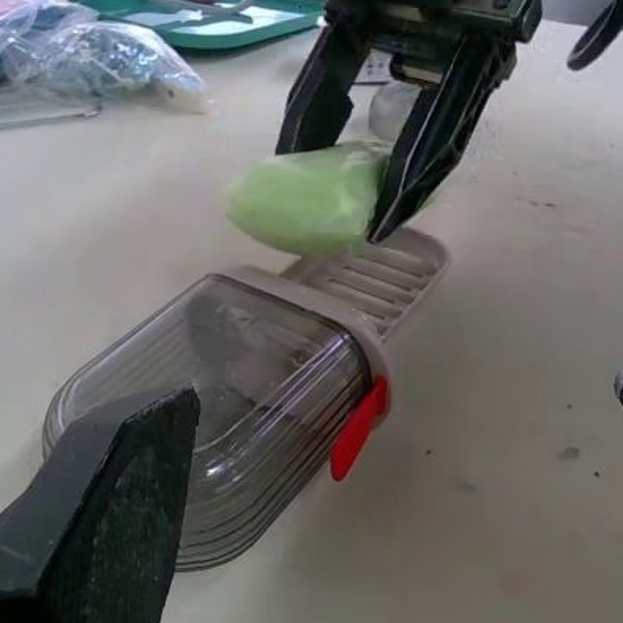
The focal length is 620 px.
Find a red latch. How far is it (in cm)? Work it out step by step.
Pixel: (357, 428)
Edge pixels: (331, 472), (387, 382)
Size in pixels = sqrt((387 - 331)^2 + (472 - 382)^2) = 106 px
Physical size ≈ 3.0 cm
Distance = focal length * physical size / size in pixels = 620 * 3.0 / 106 = 17.5 cm
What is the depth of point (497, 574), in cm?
15.5
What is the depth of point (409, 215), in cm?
20.2
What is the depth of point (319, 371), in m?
0.164
